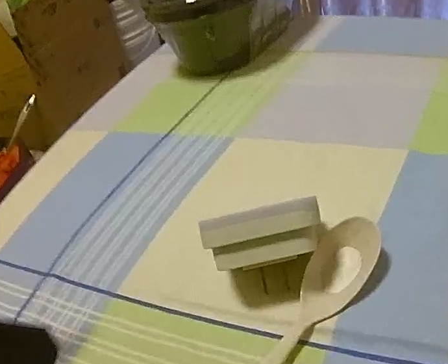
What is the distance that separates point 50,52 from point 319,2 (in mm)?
788

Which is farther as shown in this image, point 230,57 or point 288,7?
point 288,7

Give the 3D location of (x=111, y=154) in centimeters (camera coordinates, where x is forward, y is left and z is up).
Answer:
(45.2, 10.7, 2.8)

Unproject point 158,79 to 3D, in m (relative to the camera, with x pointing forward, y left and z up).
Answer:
(0.557, 0.078, 0.119)

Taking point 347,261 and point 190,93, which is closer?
point 347,261

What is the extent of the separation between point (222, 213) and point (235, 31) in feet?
0.751

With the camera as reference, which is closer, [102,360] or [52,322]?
[102,360]

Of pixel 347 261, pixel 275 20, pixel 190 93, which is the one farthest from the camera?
pixel 275 20

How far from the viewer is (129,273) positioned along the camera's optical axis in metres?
0.320

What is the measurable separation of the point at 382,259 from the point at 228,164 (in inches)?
6.20

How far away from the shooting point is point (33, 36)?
1.043m

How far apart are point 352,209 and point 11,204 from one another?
318mm

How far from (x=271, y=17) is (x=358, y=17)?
4.97 inches

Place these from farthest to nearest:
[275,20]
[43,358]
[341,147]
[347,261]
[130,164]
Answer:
[275,20], [130,164], [341,147], [347,261], [43,358]

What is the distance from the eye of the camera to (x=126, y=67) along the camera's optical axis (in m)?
1.449

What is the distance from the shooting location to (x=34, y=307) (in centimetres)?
32.0

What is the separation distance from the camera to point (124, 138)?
1.535 feet

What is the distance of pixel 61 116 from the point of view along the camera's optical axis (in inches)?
45.73

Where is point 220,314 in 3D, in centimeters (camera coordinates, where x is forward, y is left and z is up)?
(27.2, 0.3, -7.5)

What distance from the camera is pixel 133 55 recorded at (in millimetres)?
1481

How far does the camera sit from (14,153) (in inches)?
41.01

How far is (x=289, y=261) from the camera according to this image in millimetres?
284

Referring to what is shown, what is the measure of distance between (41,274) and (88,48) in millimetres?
1028
